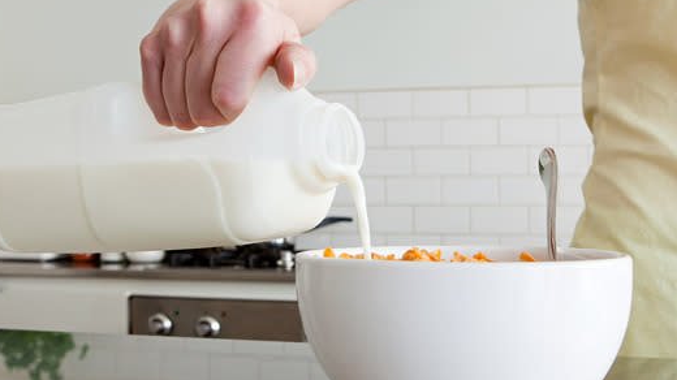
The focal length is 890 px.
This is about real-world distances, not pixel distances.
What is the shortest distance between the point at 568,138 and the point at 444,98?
0.37 meters

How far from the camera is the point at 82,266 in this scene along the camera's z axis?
8.08 ft

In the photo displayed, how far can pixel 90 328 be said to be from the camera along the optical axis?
2222 mm

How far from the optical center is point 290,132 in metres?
0.71

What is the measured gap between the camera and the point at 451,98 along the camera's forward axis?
2.58m

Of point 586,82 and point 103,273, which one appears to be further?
point 103,273

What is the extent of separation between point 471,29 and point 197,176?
194 cm

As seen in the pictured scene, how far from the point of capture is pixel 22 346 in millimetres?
800

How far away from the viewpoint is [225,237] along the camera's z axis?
779 mm

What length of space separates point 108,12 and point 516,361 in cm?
262

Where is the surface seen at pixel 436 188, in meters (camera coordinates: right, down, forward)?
(0.29, -0.01, 2.59)

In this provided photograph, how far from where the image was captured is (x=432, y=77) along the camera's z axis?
2600 millimetres

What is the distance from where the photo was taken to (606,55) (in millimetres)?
947

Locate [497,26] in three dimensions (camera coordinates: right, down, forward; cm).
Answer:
(46, -47, 254)

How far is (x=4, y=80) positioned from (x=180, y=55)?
256cm

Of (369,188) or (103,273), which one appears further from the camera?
(369,188)

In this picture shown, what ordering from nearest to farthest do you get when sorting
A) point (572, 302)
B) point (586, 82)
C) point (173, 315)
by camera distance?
point (572, 302), point (586, 82), point (173, 315)

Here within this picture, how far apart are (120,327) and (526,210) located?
1.16 meters

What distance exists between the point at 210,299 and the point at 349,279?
171 cm

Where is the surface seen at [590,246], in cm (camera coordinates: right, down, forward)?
(26, 6, 93)

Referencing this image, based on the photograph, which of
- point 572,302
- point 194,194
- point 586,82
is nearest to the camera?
point 572,302

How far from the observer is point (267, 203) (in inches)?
29.1

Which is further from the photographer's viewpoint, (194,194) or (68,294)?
(68,294)
